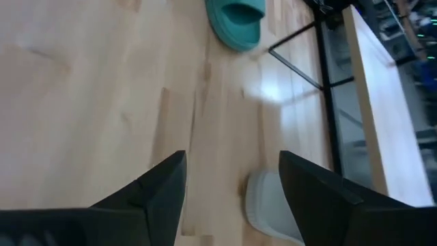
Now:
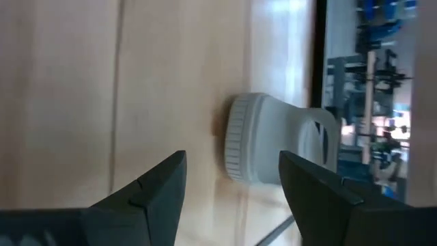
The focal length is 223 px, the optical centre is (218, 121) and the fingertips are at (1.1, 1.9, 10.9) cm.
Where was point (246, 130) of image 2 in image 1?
[256, 190]
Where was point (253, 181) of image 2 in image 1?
[264, 226]
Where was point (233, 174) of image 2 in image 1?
[252, 220]
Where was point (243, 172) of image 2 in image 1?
[256, 217]
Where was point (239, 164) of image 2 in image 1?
[254, 212]
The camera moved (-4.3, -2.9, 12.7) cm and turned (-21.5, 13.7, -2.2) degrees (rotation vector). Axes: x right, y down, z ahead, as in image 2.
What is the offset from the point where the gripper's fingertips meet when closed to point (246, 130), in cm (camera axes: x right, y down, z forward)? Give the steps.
Same point in image 1: (256, 190)
Lens distortion: small
Corrected for the turn = (256, 190) rotated by (21.5, -13.7, 2.2) degrees = (200, 104)
Parallax in x = 200 - 246 = -46 px
Pixels from centre = 200 - 218 = -18 px
Depth = (focal length * move right - pixels from centre * move ahead) / parallax = (223 * (-4.3) - (-18) * 12.7) / (-46) = (-958.9 - (-228.6)) / (-46) = -730.3 / (-46) = 15.9 cm
Right of the camera = (x - centre x) * depth / focal length = (246 - 218) * 15.9 / 223 = 2.0 cm
Down from the camera = (y - centre y) * depth / focal length = (130 - 121) * 15.9 / 223 = 0.6 cm
From the fingertips = (right, down, depth) - fingertips = (2.0, 0.6, 15.9) - (1.1, 1.9, 10.9) = (0.9, -1.3, 5.0) cm
Would the fingertips close on that exact spot? no
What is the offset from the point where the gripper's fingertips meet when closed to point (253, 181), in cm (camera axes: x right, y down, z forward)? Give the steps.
Same point in image 1: (264, 226)
Lens distortion: small
Corrected for the turn = (264, 226) rotated by (21.5, -13.7, 2.2) degrees = (206, 135)
Parallax in x = 206 - 253 = -47 px
Pixels from centre = 206 - 218 = -12 px
Depth = (focal length * move right - pixels from centre * move ahead) / parallax = (223 * (-4.3) - (-12) * 12.7) / (-47) = (-958.9 - (-152.4)) / (-47) = -806.5 / (-47) = 17.2 cm
Right of the camera = (x - centre x) * depth / focal length = (253 - 218) * 17.2 / 223 = 2.7 cm
Down from the camera = (y - centre y) * depth / focal length = (181 - 121) * 17.2 / 223 = 4.6 cm
From the fingertips = (right, down, depth) - fingertips = (2.7, 4.6, 17.2) - (1.1, 1.9, 10.9) = (1.6, 2.7, 6.3) cm
Would the fingertips close on that exact spot? no
